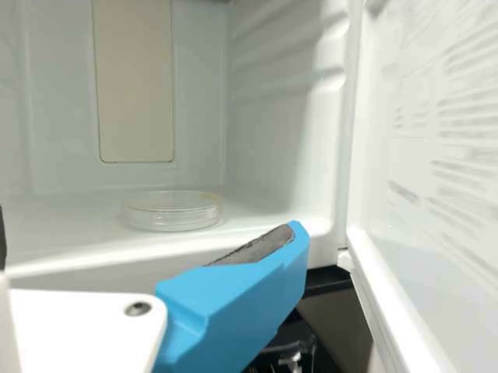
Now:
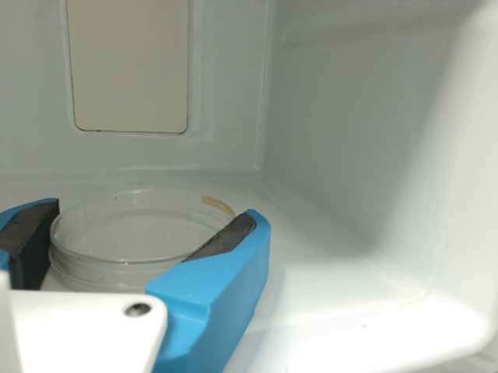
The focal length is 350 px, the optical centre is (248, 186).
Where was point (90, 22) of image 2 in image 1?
[112, 116]
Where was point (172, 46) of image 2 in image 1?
[162, 128]
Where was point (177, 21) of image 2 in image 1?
[166, 114]
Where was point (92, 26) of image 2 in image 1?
[113, 118]
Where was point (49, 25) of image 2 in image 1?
[87, 119]
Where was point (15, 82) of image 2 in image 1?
[61, 154]
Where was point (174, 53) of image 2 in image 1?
[164, 132]
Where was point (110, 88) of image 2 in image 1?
[122, 156]
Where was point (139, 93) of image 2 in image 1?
[141, 158]
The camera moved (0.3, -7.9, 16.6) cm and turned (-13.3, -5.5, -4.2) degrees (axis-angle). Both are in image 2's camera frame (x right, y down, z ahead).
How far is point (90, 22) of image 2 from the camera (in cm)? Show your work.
In image 1: (112, 116)
Lens distortion: small
Without the rotation = (112, 116) rotated by (13.3, 5.5, 4.2) degrees = (149, 20)
Parallax in x = 149 - 90 = 59 px
Pixels from centre = 149 - 248 = -99 px
Depth = (focal length * move right - pixels from centre * move ahead) / parallax = (350 * 0.3 - (-99) * 16.6) / 59 = (105 - (-1643.4)) / 59 = 1748.4 / 59 = 29.6 cm
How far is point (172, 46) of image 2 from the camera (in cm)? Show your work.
In image 1: (162, 128)
Lens distortion: small
Without the rotation = (162, 128) rotated by (13.3, 5.5, 4.2) degrees = (200, 36)
Parallax in x = 200 - 172 = 28 px
Pixels from centre = 200 - 248 = -48 px
Depth = (focal length * move right - pixels from centre * move ahead) / parallax = (350 * 0.3 - (-48) * 16.6) / 28 = (105 - (-796.8)) / 28 = 901.8 / 28 = 32.2 cm
